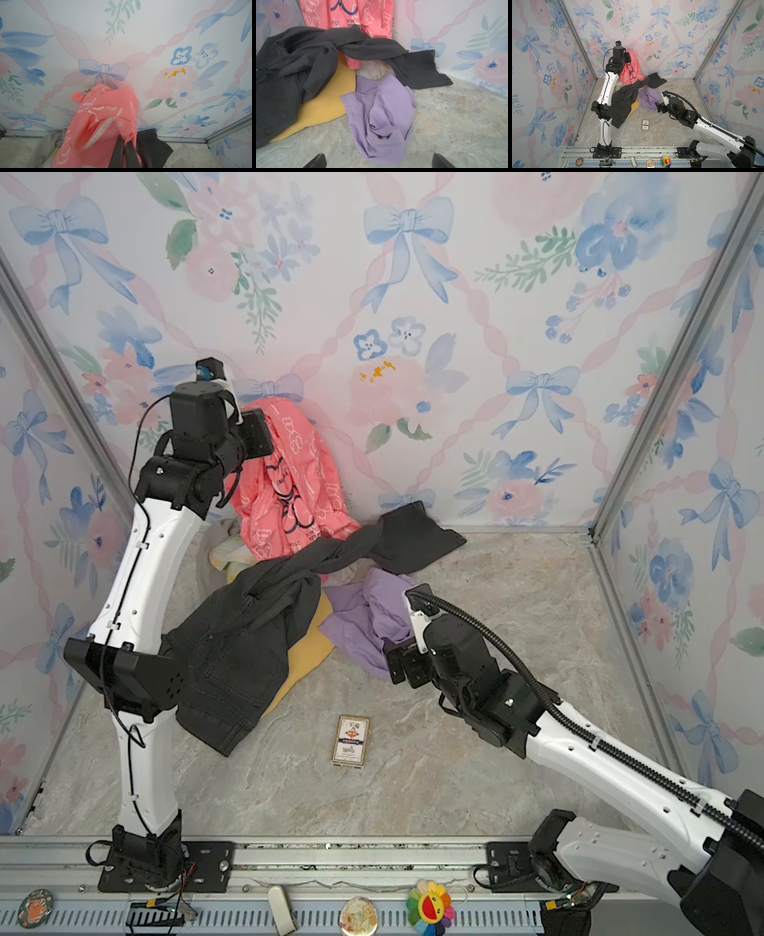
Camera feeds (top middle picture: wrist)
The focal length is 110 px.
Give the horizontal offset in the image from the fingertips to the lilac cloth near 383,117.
1.3 centimeters to the right
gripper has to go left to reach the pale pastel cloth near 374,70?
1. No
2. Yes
2
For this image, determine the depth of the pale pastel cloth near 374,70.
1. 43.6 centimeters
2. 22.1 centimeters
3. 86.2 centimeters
1
